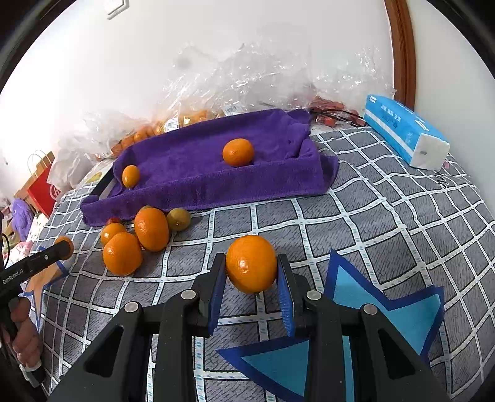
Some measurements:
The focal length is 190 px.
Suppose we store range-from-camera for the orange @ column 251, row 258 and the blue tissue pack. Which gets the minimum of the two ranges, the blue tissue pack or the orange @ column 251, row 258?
The orange
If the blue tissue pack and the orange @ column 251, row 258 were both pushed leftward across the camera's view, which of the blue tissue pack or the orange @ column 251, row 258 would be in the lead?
The orange
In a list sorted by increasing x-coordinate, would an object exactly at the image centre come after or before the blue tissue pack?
Before
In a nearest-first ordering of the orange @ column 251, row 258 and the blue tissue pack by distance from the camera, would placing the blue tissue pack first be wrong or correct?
Wrong
